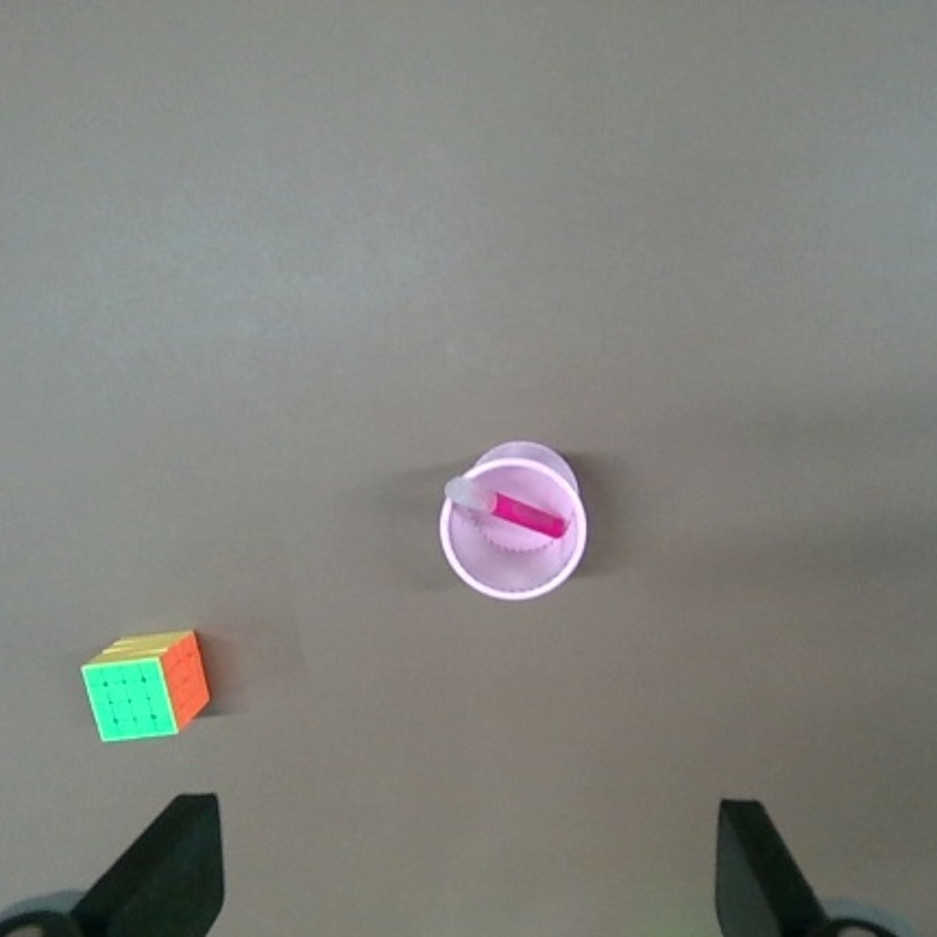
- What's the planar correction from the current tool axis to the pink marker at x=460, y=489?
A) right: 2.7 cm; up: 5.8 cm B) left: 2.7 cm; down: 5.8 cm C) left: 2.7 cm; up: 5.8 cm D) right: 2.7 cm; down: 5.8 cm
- C
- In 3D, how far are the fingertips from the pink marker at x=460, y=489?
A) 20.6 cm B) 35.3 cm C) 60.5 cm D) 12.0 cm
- B
